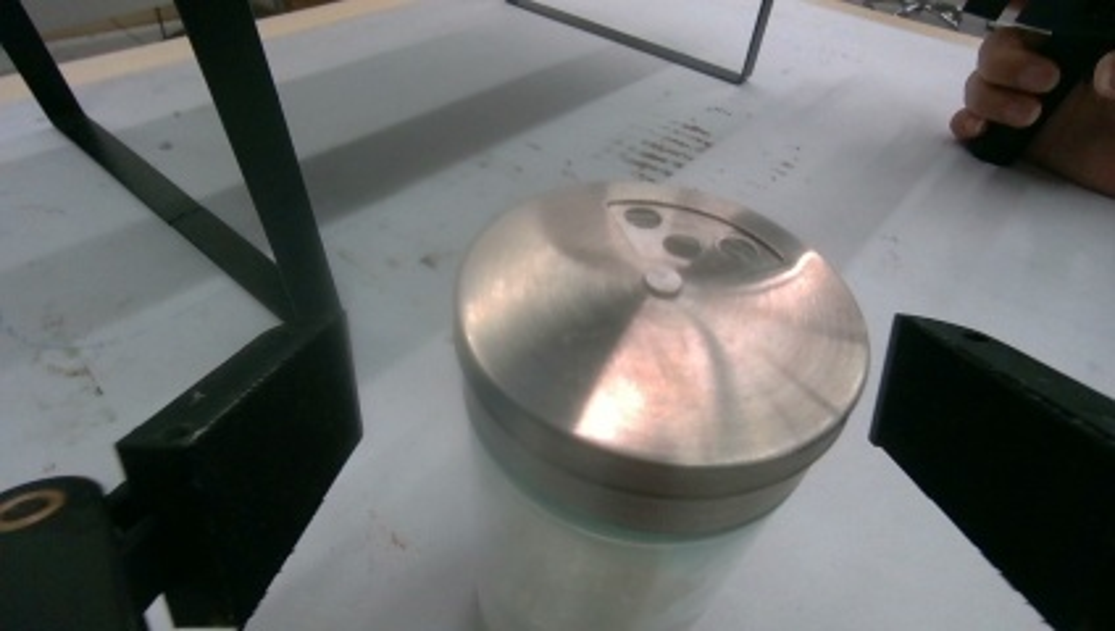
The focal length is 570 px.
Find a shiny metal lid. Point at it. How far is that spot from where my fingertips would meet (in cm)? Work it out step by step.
Where the fingertips would meet: at (607, 354), depth ≈ 11.4 cm
Shiny metal lid: at (664, 332), depth ≈ 6.4 cm
Forward = object depth - fingertip depth = 6.4 - 11.4 = -5.0 cm
Right of the fingertips ≈ 0.2 cm
Down from the fingertips ≈ -0.6 cm
Straight-line distance = √(forward² + right² + down²) = √((-5.0)² + 0.2² + (-0.6)²) = 5.0 cm
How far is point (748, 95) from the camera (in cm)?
35.9
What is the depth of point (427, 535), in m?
0.148
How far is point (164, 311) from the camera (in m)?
0.195
